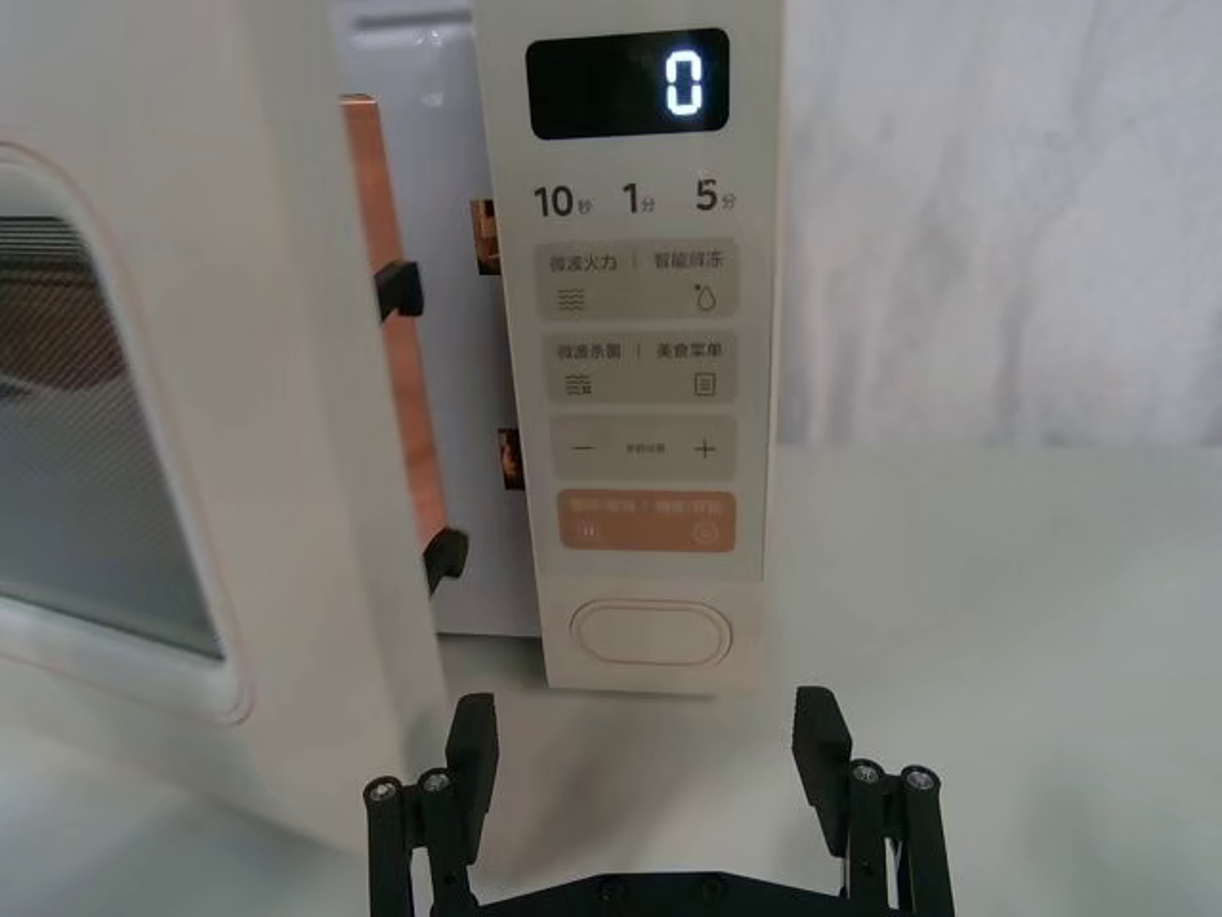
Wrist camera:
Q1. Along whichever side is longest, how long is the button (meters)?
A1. I make the button about 0.058 m.

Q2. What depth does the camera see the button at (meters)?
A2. The depth is 0.266 m.

